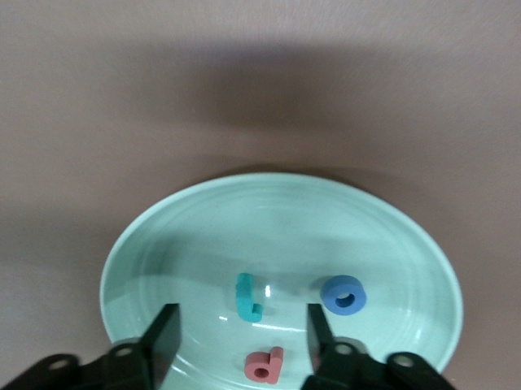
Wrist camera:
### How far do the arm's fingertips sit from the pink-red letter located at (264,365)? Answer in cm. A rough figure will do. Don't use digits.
Seven centimetres

